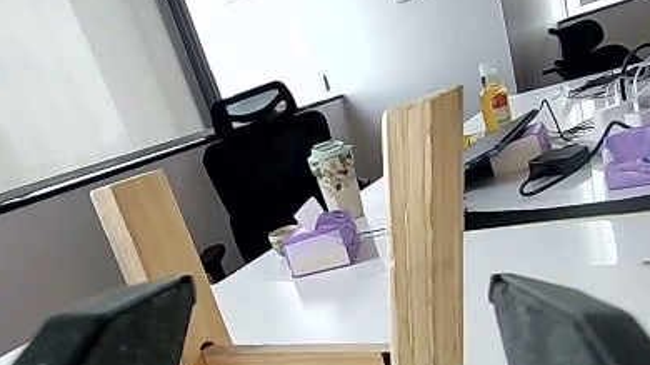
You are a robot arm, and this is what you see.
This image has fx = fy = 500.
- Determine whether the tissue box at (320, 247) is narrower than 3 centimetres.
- No
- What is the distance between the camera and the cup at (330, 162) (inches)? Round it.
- Approximately 37 inches
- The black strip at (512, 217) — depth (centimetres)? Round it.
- Approximately 71 centimetres
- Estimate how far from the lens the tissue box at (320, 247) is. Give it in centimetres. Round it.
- Approximately 74 centimetres
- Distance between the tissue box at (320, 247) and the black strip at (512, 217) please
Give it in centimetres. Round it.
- Approximately 28 centimetres
